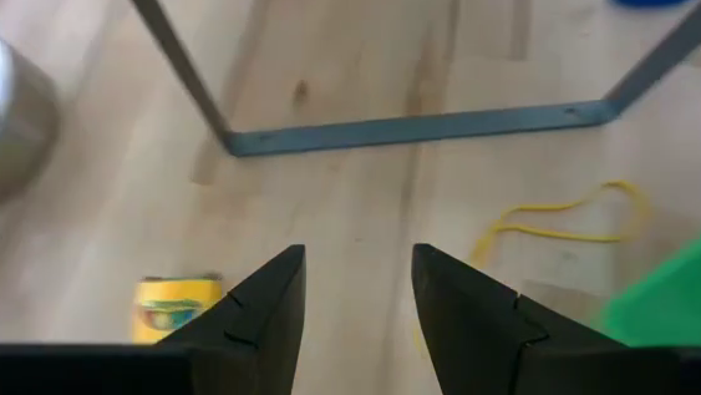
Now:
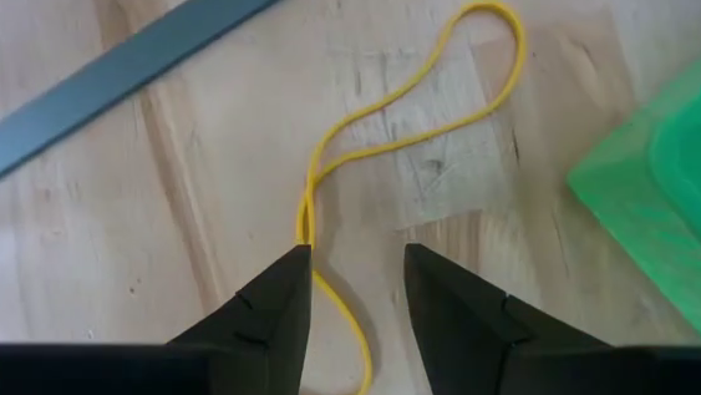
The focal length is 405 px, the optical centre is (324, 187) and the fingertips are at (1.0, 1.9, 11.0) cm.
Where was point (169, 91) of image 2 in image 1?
[428, 150]
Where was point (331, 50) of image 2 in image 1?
[526, 169]
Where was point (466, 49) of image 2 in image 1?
[606, 202]
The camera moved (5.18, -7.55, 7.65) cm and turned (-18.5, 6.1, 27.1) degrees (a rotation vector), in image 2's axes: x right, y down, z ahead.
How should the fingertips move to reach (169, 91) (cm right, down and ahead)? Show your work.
In image 1: (428, 150)
Lens distortion: small
With the camera's turn undone = (428, 150) rotated by (18.5, -6.1, -27.1) degrees = (330, -23)
Disparity in x = 330 - 169 = 161 px
Pixels from centre = 330 - 324 = 6 px
Depth = (focal length * move right - pixels from centre * move ahead) / disparity = (405 * 5.18 - 6 * 7.65) / 161 = (2097.9 - 45.9) / 161 = 2052 / 161 = 12.7 cm
Right of the camera = (x - centre x) * depth / focal length = (169 - 324) * 12.7 / 405 = -4.9 cm
Down from the camera = (y - centre y) * depth / focal length = (91 - 187) * 12.7 / 405 = -3.0 cm
From the fingertips = (right, down, depth) - fingertips = (-4.9, -3.0, 12.7) - (1.0, 1.9, 11.0) = (-5.9, -4.9, 1.7) cm
Between the fingers? no
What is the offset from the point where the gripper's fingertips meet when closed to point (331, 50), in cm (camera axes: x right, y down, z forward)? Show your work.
In image 1: (526, 169)
Lens distortion: small
With the camera's turn undone = (526, 169) rotated by (18.5, -6.1, -27.1) degrees = (431, -49)
Disparity in x = 431 - 331 = 100 px
Pixels from centre = 431 - 324 = 107 px
Depth = (focal length * move right - pixels from centre * move ahead) / disparity = (405 * 5.18 - 107 * 7.65) / 100 = (2097.9 - 818.55) / 100 = 1279.35 / 100 = 12.8 cm
Right of the camera = (x - centre x) * depth / focal length = (331 - 324) * 12.8 / 405 = 0.2 cm
Down from the camera = (y - centre y) * depth / focal length = (50 - 187) * 12.8 / 405 = -4.3 cm
From the fingertips = (right, down, depth) - fingertips = (0.2, -4.3, 12.8) - (1.0, 1.9, 11.0) = (-0.8, -6.2, 1.8) cm
Between the fingers? no
